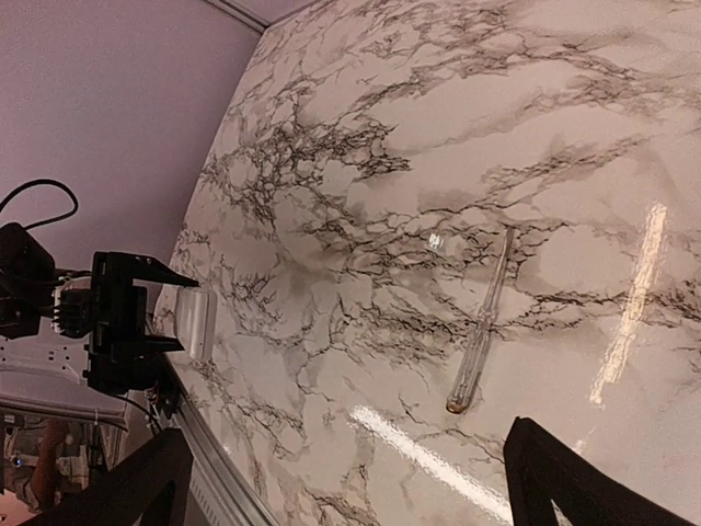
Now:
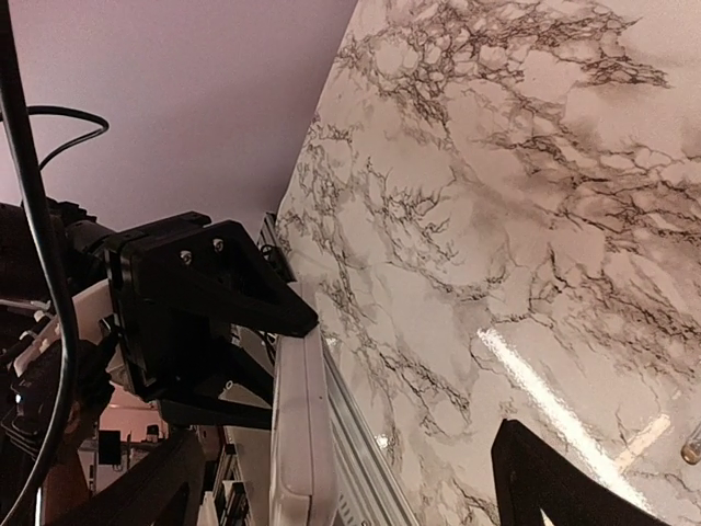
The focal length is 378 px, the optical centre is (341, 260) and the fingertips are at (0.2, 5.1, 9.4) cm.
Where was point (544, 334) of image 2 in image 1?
[342, 356]
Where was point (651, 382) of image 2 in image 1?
[416, 368]
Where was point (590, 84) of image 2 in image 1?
[362, 178]
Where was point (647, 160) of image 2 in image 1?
[395, 222]
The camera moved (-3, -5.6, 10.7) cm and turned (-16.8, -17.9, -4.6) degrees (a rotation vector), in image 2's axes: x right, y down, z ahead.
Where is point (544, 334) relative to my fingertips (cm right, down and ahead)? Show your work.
In image 1: (342, 356)
Lens distortion: too large to triangulate
Depth by eye ≈ 21.7 cm
Right of the camera ≈ 13.1 cm
Down from the camera ≈ 4.8 cm
From the fingertips = (right, down, depth) - fingertips = (13.1, 4.8, 21.7) - (0.2, 5.1, 9.4) = (12.9, -0.3, 12.3) cm
Is that point where the fingertips would close? no
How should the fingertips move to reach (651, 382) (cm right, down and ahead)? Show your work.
In image 1: (416, 368)
Lens distortion: too large to triangulate
Depth by eye ≈ 14.8 cm
Right of the camera ≈ 16.6 cm
Down from the camera ≈ 6.6 cm
From the fingertips = (right, down, depth) - fingertips = (16.6, 6.6, 14.8) - (0.2, 5.1, 9.4) = (16.4, 1.5, 5.4) cm
Is that point where the fingertips would close? no
